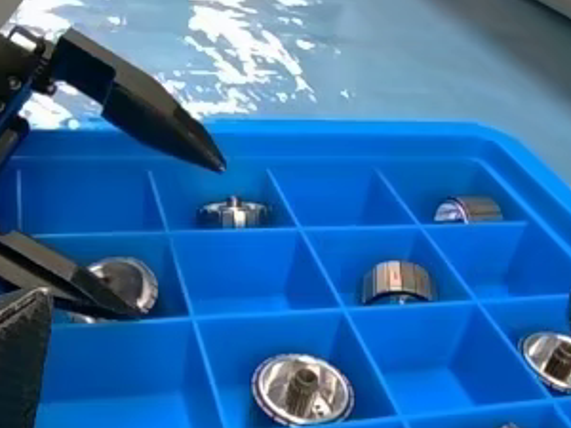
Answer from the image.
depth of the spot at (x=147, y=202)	31.7 cm.
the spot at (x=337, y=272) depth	30.8 cm.
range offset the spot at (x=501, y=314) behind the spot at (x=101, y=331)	5.4 cm.
